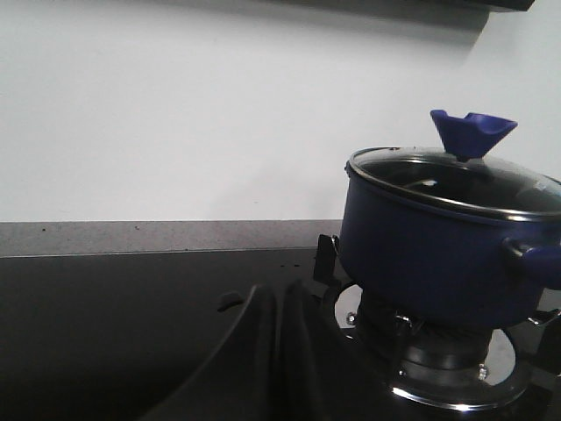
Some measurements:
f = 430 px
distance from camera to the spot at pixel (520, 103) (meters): 0.661
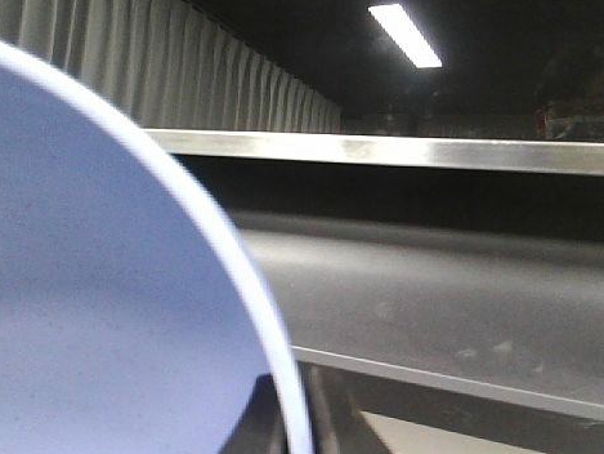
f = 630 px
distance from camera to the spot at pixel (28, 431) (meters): 0.147
